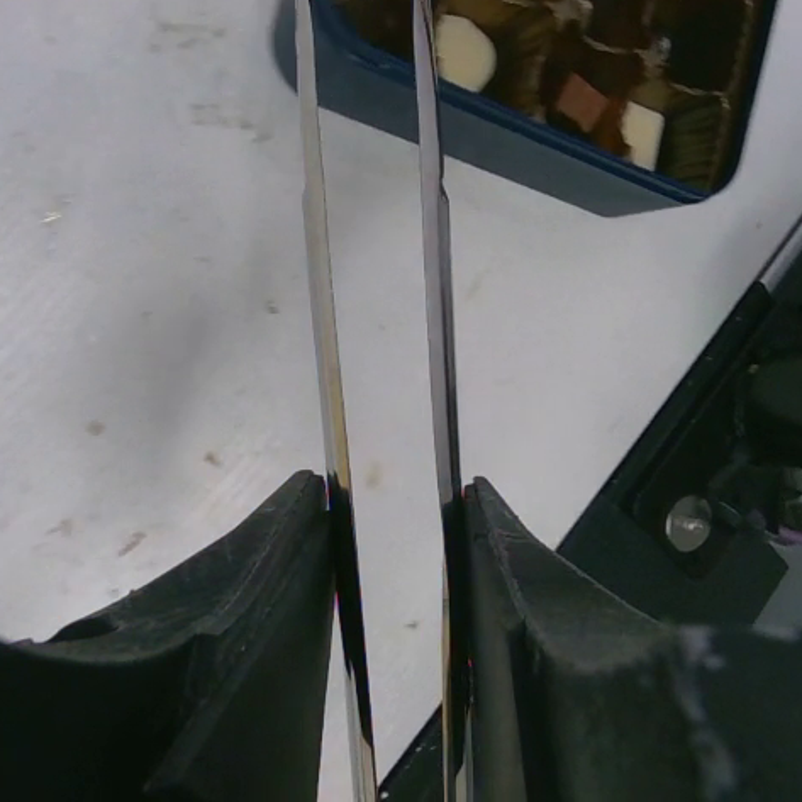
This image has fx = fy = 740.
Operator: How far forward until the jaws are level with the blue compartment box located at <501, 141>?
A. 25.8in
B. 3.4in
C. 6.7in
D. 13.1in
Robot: C
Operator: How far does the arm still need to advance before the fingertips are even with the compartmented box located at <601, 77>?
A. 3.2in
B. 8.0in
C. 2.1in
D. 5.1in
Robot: B
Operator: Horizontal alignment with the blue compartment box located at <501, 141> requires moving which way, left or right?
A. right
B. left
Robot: A
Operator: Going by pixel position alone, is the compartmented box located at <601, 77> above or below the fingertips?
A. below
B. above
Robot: B
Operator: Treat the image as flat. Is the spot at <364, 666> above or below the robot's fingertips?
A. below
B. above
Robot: A
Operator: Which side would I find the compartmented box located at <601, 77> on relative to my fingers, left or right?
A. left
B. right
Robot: B
